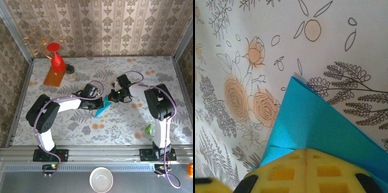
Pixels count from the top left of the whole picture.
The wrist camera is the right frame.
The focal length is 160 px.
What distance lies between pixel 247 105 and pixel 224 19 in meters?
0.07

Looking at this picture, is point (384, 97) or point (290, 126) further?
point (290, 126)

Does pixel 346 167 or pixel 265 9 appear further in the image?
pixel 265 9

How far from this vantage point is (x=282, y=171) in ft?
0.24

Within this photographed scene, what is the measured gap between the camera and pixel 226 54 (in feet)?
0.43

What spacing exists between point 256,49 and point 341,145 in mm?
77

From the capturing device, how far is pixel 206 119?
8.64 inches

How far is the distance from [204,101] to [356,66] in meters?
0.20

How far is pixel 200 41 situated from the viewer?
0.16 m

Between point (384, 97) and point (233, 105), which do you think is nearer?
point (384, 97)

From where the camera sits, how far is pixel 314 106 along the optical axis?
0.260 feet

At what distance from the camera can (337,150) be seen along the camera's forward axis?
0.08 m

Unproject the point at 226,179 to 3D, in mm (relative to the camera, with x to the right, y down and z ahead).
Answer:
(-92, 118, 230)

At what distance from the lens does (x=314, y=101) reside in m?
0.08

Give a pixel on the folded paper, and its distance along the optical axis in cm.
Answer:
[315, 120], 8.1 cm

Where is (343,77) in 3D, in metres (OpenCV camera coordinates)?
(0.022, -0.008, 0.065)

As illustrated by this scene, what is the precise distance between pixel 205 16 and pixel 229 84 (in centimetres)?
6.2

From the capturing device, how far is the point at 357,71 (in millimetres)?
60
